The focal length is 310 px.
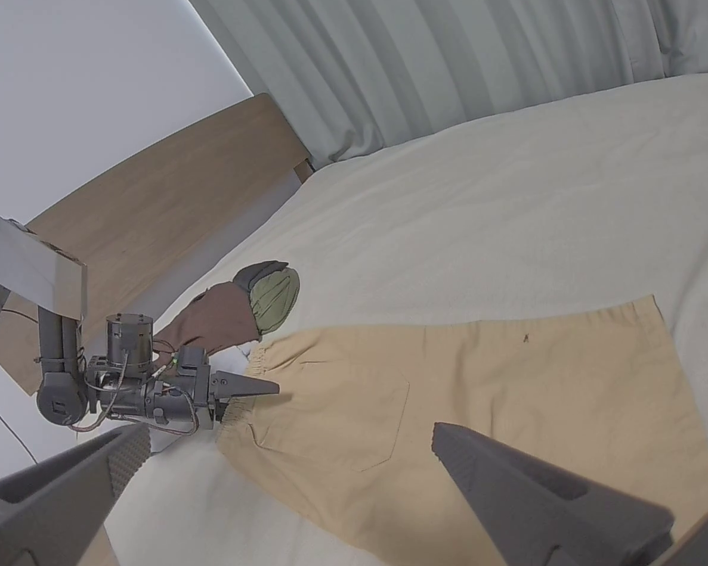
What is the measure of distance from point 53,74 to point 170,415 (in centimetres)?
124.3

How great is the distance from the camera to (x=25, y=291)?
20.3 cm

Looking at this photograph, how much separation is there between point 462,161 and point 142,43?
1.311m

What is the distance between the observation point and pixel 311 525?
0.807ft

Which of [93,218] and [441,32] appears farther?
[441,32]

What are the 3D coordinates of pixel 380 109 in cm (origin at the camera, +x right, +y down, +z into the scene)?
(13.1, -71.5, 120.1)

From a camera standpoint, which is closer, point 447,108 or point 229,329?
point 229,329

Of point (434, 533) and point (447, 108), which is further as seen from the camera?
point (447, 108)

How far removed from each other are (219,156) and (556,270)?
3.849 ft

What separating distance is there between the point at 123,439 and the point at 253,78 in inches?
62.50

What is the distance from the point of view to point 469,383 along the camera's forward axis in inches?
11.36

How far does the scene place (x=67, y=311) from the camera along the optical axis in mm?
238

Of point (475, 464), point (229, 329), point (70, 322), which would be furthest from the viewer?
point (229, 329)

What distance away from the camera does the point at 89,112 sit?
0.738 meters

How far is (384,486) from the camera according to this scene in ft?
0.785

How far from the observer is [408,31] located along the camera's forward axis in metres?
0.930

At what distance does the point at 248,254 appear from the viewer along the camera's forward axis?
92.1cm

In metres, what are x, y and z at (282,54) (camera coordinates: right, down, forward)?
(-0.271, -0.995, 1.126)

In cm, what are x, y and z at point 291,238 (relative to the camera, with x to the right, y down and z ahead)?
(-17.7, -12.9, 87.0)

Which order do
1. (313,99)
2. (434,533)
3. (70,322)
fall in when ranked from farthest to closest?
(313,99) → (70,322) → (434,533)

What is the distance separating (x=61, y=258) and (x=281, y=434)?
30.1 centimetres

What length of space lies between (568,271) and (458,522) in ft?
0.989

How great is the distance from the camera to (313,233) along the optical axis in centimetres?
82.6
